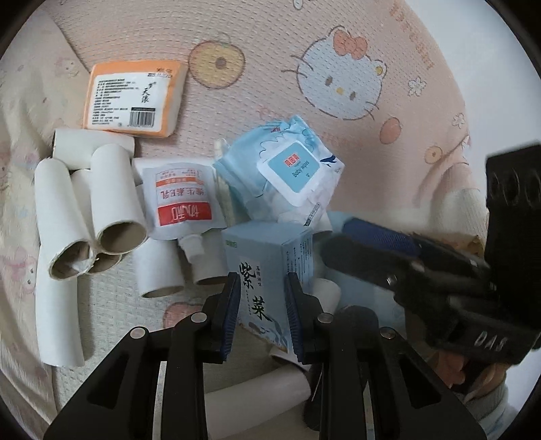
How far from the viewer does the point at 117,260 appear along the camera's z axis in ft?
0.473

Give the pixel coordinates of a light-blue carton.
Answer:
(266,257)

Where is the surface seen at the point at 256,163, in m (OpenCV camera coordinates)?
(-0.010, -0.058, 0.190)

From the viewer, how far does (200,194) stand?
17.1 centimetres

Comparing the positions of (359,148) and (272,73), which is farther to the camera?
(359,148)

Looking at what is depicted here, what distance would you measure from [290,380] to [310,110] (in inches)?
12.38

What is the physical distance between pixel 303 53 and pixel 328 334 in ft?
0.928

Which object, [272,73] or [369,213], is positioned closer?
[272,73]

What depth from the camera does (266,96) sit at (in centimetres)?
21.9

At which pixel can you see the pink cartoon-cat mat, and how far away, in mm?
[270,68], 195 mm

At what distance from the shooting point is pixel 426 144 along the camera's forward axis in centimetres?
37.0

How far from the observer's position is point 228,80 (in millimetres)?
189

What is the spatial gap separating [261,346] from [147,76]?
0.275 m

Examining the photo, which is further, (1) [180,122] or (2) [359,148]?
(2) [359,148]

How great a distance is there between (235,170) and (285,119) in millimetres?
124

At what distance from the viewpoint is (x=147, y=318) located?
141 millimetres

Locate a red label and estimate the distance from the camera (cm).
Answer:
(182,202), 15.9 cm

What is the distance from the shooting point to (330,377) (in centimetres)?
4.8

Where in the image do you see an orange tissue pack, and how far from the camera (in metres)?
[133,98], 0.136 metres

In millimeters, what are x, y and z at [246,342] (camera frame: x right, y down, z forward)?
(-20, 110, 172)

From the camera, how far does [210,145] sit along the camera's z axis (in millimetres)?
227
